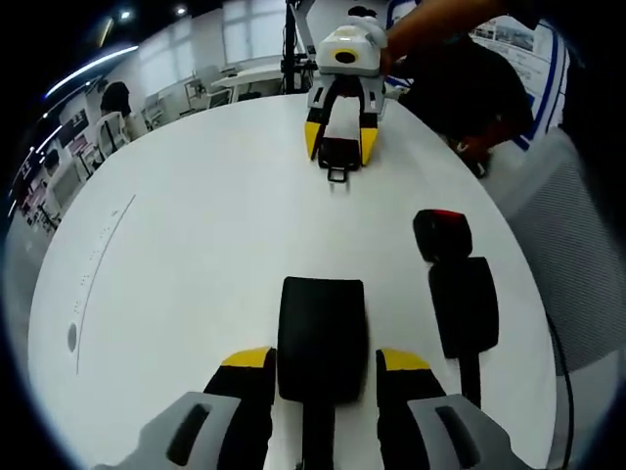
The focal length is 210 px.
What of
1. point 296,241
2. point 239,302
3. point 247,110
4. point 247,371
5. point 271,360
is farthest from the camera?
point 247,110

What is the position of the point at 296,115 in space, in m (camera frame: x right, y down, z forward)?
(-0.054, -0.282, 0.363)

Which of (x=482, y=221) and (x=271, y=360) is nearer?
(x=271, y=360)

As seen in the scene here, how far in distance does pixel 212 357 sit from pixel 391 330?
0.13m

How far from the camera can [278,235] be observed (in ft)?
0.59

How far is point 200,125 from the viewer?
38.3 cm

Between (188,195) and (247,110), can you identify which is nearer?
(188,195)

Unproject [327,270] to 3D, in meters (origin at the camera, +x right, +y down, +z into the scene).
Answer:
(0.004, 0.016, 0.161)

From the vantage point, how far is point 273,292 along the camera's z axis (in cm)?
15.0

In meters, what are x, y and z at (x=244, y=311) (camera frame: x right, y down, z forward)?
(-0.058, 0.045, 0.141)

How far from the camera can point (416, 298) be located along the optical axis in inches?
5.80

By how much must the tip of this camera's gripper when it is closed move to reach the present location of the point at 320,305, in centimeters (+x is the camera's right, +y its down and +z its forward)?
(-0.5, -2.7, 0.1)

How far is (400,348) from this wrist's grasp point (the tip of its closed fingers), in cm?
5.3

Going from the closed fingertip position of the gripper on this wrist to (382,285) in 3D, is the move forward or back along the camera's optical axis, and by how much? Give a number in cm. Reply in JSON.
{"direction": "forward", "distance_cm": 3.8}

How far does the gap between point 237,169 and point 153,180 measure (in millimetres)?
176

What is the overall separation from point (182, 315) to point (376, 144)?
12.87 inches

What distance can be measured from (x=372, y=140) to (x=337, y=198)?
0.09m

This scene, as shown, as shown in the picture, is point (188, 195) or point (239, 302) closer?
point (239, 302)

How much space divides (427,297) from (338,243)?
0.09m

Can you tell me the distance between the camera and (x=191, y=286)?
5.89 inches

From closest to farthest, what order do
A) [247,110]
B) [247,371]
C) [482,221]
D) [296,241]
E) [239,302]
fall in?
[247,371], [239,302], [296,241], [482,221], [247,110]

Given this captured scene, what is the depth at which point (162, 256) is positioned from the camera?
16.6 cm

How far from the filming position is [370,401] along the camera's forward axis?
0.348ft

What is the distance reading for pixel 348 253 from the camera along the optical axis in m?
0.17

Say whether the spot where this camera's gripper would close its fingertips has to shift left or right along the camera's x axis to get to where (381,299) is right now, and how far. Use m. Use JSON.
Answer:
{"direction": "right", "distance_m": 0.041}

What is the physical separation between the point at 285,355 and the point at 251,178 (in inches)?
7.96

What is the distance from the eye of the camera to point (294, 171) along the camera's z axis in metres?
0.23
